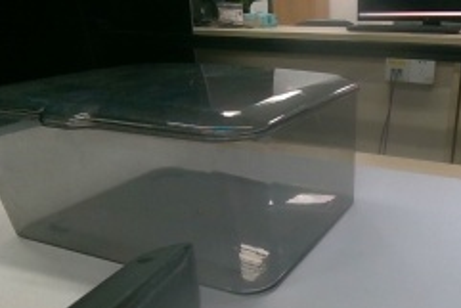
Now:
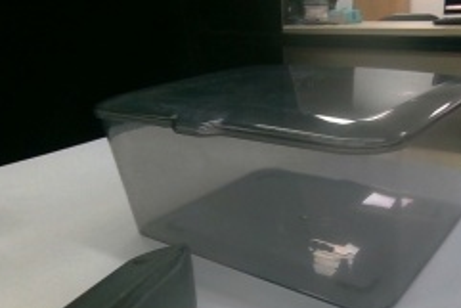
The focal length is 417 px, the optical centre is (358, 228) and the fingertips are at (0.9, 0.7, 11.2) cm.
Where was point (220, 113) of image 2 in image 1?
[91, 106]
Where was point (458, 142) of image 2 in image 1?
[342, 137]
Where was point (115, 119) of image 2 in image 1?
out of view
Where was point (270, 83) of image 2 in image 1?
[152, 79]
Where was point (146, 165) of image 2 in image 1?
[19, 163]
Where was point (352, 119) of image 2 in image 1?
[223, 109]
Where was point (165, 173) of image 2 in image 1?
[40, 170]
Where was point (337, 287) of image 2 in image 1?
[222, 273]
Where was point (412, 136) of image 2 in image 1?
[279, 124]
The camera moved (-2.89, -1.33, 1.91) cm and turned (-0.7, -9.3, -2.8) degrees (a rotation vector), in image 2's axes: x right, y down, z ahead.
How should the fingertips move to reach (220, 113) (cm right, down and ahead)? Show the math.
Match in image 1: (91, 106)
Lens distortion: small
Corrected for the turn = (91, 106) rotated by (0.7, 9.3, 2.8) degrees = (183, 100)
Disparity in x = 183 − 220 = -37 px
Pixels from centre = 183 − 358 = -175 px
Depth = (focal length × move right − pixels from centre × move ahead) ÷ disparity = (417 × (-2.89) − (-175) × 1.91) ÷ (-37) = (-1205.13 − (-334.25)) ÷ (-37) = -870.88 ÷ (-37) = 23.5 cm
Right of the camera = (x − centre x) × depth ÷ focal length = (220 − 358) × 23.5 ÷ 417 = -7.8 cm
Down from the camera = (y − centre y) × depth ÷ focal length = (113 − 228) × 23.5 ÷ 417 = -6.5 cm
Offset = (right, down, depth) − fingertips = (-7.8, -6.5, 23.5) − (0.9, 0.7, 11.2) = (-8.7, -7.2, 12.3) cm
Between the fingers? no
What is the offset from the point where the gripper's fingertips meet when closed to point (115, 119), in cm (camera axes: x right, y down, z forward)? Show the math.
Match in image 1: out of view, so can't triangulate
Depth by eye ≈ 27.4 cm
Right of the camera = (x − centre x) × depth ÷ focal length = (115 − 358) × 27.4 ÷ 417 = -16.0 cm
Down from the camera = (y − centre y) × depth ÷ focal length = (119 − 228) × 27.4 ÷ 417 = -7.2 cm
Offset = (right, down, depth) − fingertips = (-16.0, -7.2, 27.4) − (0.9, 0.7, 11.2) = (-16.9, -7.9, 16.2) cm
Between the fingers? no
